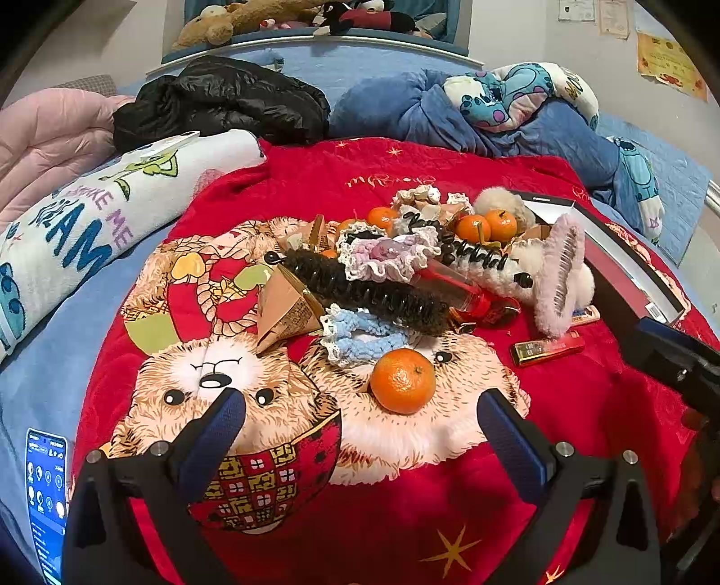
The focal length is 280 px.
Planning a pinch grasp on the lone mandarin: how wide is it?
1.4 in
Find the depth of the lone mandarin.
5.6 in
